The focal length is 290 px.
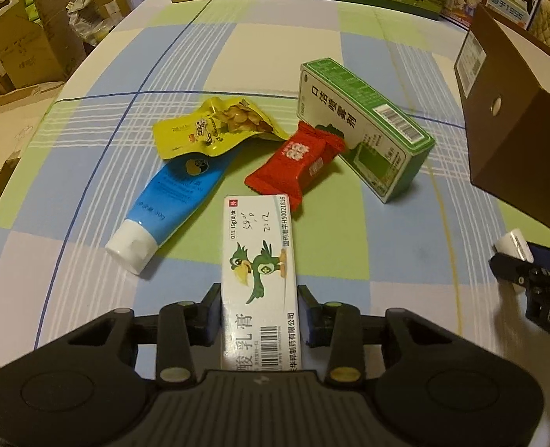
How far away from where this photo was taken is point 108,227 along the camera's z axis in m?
0.19

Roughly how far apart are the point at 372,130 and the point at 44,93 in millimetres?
1074

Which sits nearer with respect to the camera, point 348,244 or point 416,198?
point 348,244

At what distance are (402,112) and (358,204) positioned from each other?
74 millimetres

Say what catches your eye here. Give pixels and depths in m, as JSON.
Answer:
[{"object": "red packet", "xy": [294, 164], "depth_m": 0.190}, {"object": "checked table", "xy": [89, 156], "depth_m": 0.219}, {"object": "yellow bag", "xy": [211, 127], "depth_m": 0.211}, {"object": "green box", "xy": [362, 125], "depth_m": 0.185}, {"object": "white box", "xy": [259, 269], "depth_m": 0.146}, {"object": "blue tube", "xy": [169, 203], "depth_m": 0.177}]

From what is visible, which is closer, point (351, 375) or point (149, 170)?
point (351, 375)

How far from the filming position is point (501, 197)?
21.4 cm

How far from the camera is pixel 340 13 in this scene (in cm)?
37.4

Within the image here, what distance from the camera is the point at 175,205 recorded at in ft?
0.58

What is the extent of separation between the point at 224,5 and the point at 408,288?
47.8cm

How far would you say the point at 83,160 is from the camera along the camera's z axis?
0.711 feet

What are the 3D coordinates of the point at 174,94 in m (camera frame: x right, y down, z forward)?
(-0.099, -0.129, 0.258)

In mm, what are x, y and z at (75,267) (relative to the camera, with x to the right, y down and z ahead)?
(-141, 32, 170)

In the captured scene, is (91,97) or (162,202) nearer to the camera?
(162,202)

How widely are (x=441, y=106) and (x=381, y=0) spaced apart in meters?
0.31

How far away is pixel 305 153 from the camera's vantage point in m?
0.19

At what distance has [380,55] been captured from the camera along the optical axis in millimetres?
313

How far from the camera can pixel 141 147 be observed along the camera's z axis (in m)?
0.22
